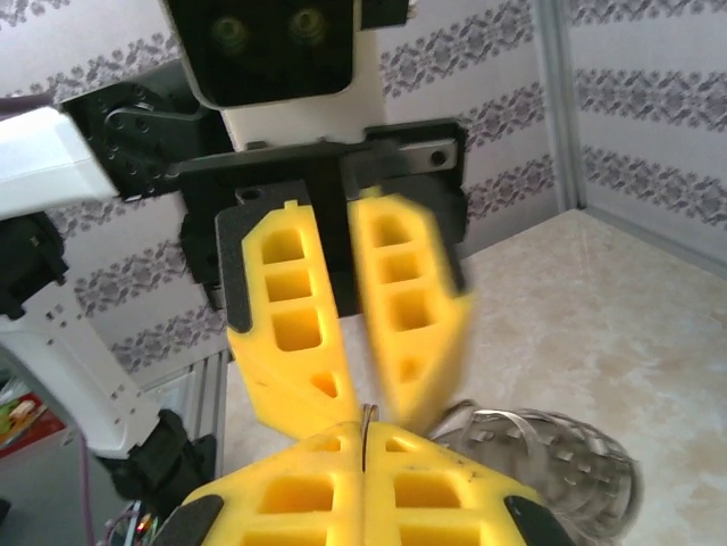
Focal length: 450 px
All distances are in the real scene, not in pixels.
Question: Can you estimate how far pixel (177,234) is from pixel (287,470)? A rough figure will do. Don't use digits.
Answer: twenty-nine inches

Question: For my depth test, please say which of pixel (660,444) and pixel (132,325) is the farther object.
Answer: pixel (132,325)

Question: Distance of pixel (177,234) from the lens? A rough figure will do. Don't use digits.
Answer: twenty-nine inches

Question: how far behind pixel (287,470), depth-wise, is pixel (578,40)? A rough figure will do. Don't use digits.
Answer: twenty-five inches

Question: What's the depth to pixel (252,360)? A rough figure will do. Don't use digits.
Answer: four inches

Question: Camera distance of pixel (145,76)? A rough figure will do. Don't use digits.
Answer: nine inches

